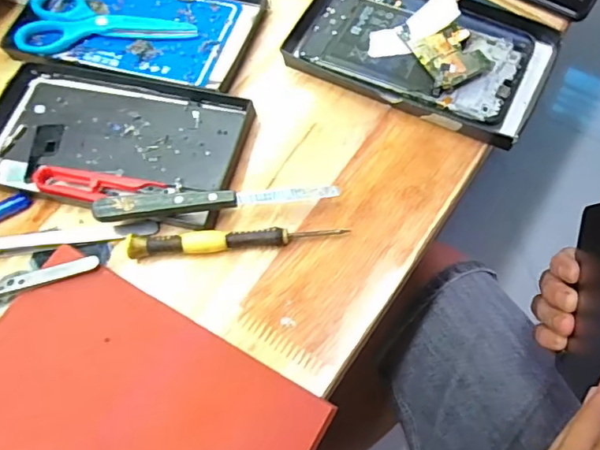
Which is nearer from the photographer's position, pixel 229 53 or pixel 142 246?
pixel 142 246

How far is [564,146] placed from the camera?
111.6 cm

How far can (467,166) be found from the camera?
33.4cm

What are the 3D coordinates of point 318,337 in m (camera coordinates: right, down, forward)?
(0.012, 0.066, 0.304)

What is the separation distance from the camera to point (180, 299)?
32.0 centimetres

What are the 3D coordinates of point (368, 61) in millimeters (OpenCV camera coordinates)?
(50, -115, 359)

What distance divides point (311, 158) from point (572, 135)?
1007 millimetres

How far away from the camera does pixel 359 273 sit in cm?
31.6

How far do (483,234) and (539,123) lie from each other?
29.2 centimetres

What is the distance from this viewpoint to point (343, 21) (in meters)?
0.38

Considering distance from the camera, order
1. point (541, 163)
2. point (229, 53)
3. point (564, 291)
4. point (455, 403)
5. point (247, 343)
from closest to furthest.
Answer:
point (247, 343)
point (564, 291)
point (229, 53)
point (455, 403)
point (541, 163)

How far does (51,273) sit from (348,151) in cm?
19.8

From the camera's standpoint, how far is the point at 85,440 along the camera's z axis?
0.945ft

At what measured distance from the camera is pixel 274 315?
0.31 metres

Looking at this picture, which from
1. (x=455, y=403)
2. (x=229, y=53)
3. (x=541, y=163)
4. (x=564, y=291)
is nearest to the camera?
(x=564, y=291)

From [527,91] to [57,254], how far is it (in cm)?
32.8

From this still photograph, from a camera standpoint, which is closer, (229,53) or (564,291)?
(564,291)

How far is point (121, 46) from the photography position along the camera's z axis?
40.2 centimetres

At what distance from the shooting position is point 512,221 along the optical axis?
1.09 meters

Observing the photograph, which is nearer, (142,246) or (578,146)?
(142,246)

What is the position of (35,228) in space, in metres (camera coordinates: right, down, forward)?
(-0.165, 0.002, 0.350)

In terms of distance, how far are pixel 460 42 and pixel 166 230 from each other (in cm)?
23.6

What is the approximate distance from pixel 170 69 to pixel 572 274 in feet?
1.07
